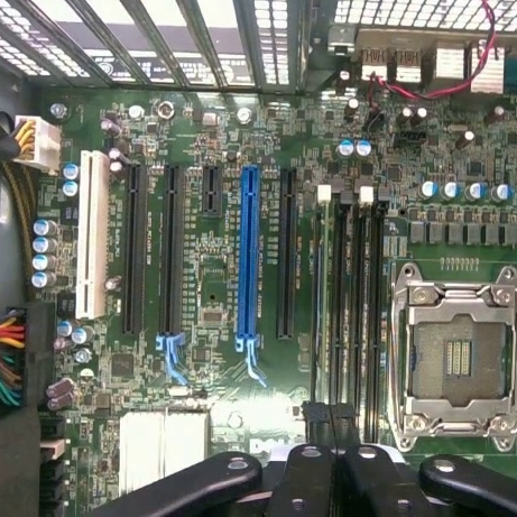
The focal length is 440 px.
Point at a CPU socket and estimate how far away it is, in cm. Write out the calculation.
Position in the image: (459, 371)
Edges: (460, 283), (460, 435)
Span in the image = 435 − 283 = 152 px
Actual span ≈ 8.3 cm
Distance from the camera = focal length × actual span ÷ span in the image = 440 × 8.3 ÷ 152 = 24.0 cm
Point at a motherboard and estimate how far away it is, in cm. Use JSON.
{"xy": [252, 256], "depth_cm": 23.6}
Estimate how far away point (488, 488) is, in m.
0.085
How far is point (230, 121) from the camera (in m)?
0.242
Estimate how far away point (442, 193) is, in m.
0.244
